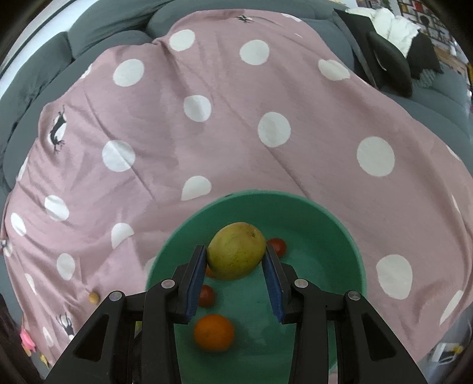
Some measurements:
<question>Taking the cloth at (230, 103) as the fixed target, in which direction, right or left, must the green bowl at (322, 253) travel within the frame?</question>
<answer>Left</answer>
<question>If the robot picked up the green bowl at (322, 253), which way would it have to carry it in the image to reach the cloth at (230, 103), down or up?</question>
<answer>Up</answer>
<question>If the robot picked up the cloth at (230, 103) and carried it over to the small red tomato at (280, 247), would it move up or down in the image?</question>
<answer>Down</answer>
